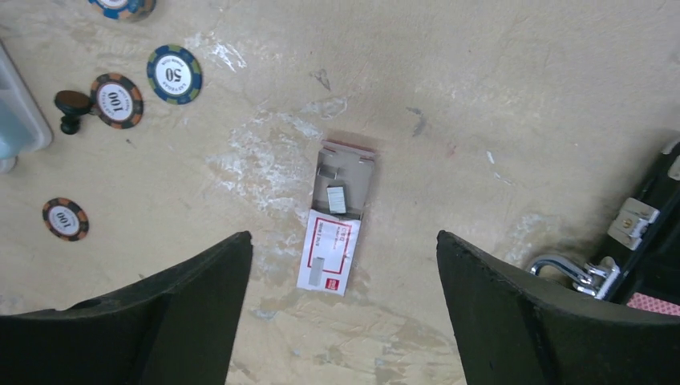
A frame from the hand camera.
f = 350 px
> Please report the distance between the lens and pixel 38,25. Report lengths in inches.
9.6
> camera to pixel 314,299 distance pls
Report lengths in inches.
11.6
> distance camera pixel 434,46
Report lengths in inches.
8.6
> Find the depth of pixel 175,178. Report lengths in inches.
10.7
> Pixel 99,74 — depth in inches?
9.8
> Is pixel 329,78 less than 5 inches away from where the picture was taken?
no
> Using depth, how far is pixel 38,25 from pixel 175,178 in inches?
5.4
